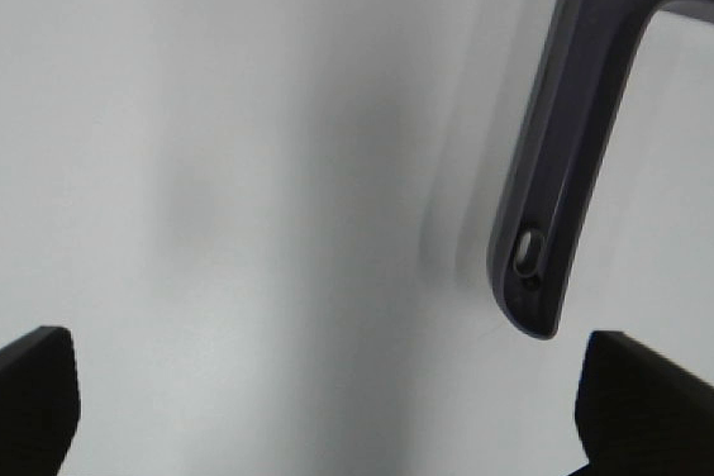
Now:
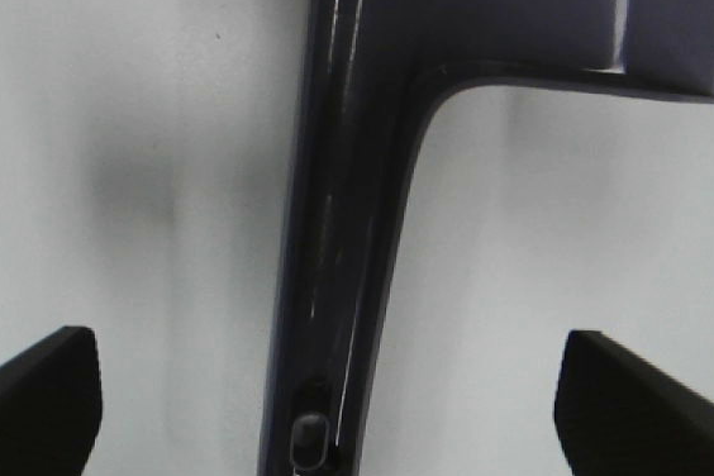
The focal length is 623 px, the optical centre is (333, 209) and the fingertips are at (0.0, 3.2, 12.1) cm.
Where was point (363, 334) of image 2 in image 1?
[577, 183]
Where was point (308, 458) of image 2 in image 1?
[526, 269]
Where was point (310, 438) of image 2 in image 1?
[529, 252]
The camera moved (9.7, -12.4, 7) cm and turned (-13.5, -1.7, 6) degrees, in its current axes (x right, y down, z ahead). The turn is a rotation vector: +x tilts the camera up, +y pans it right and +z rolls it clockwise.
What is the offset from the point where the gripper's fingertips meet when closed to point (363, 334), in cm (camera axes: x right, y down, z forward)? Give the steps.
Match in image 1: (577, 183)
Lens distortion: small
Corrected for the turn = (577, 183) rotated by (13.5, 1.7, -6) degrees = (598, 2)
Disparity in y = 2 - 334 = -332 px
Pixels from centre = 2 - 209 = -207 px
Depth = (focal length * move down - pixels from centre * move ahead) / disparity = (623 * (-12.4) - (-207) * 7) / (-332) = (-7725.2 - (-1449)) / (-332) = -6276.2 / (-332) = 18.9 cm
Right of the camera = (x - centre x) * depth / focal length = (363 - 333) * 18.9 / 623 = 0.9 cm
Down from the camera = (y - centre y) * depth / focal length = (334 - 209) * 18.9 / 623 = 3.8 cm
From the fingertips = (right, down, depth) - fingertips = (0.9, 3.8, 18.9) - (0.0, 3.2, 12.1) = (0.9, 0.6, 6.8) cm
Between the fingers? no
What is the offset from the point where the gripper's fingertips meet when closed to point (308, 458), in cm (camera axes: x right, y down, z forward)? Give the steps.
Match in image 1: (526, 269)
Lens distortion: small
Corrected for the turn = (526, 269) rotated by (13.5, 1.7, -6) degrees = (546, 100)
Disparity in y = 100 - 458 = -358 px
Pixels from centre = 100 - 209 = -109 px
Depth = (focal length * move down - pixels from centre * move ahead) / disparity = (623 * (-12.4) - (-109) * 7) / (-358) = (-7725.2 - (-763)) / (-358) = -6962.2 / (-358) = 19.4 cm
Right of the camera = (x - centre x) * depth / focal length = (308 - 333) * 19.4 / 623 = -0.8 cm
Down from the camera = (y - centre y) * depth / focal length = (458 - 209) * 19.4 / 623 = 7.8 cm
From the fingertips = (right, down, depth) - fingertips = (-0.8, 7.8, 19.4) - (0.0, 3.2, 12.1) = (-0.8, 4.6, 7.3) cm
Between the fingers? no
